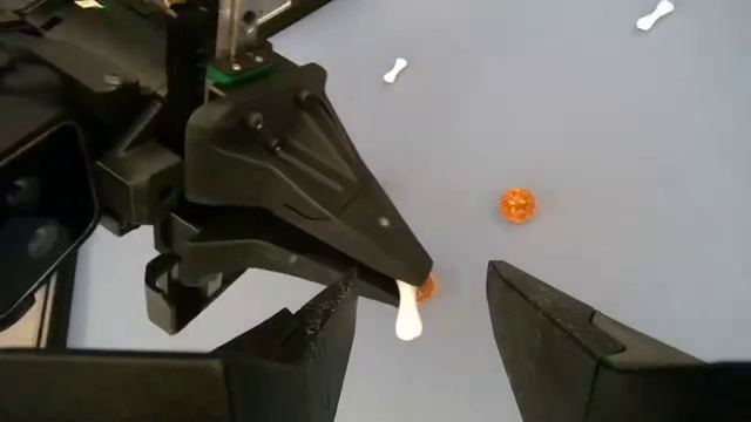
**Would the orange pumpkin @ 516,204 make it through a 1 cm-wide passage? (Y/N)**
N

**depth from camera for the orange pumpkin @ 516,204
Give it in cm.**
24.9 cm

